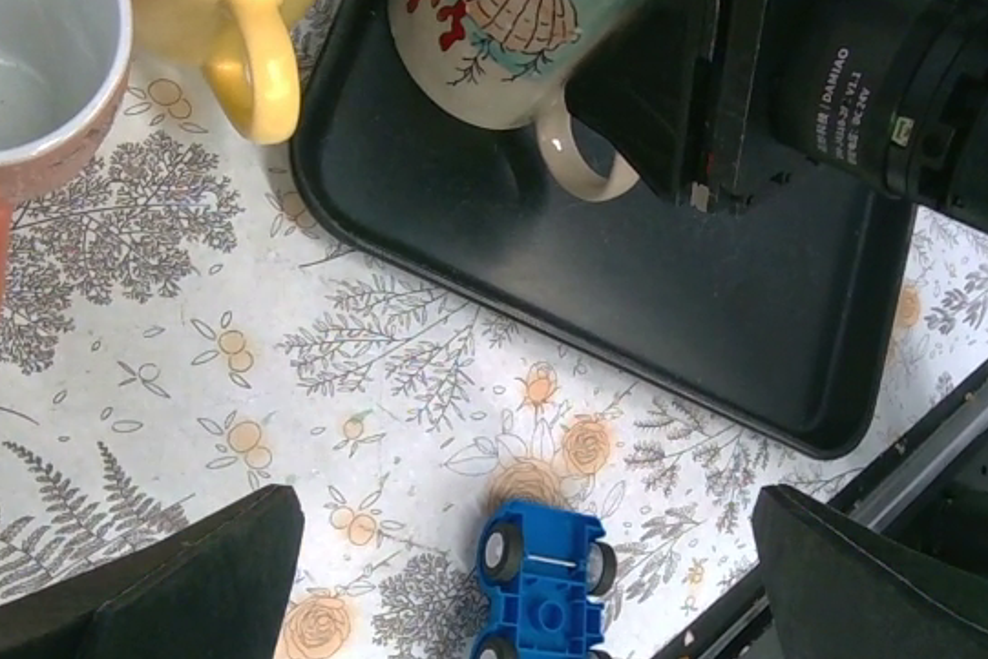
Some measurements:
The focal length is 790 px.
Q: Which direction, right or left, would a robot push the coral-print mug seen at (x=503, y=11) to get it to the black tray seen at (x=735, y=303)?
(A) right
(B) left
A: A
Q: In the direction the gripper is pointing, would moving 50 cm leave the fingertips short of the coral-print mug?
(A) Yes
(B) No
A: B
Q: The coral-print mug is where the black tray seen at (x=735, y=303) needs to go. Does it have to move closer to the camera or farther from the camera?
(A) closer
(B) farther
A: A
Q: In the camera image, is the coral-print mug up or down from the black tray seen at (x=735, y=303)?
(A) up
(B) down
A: A
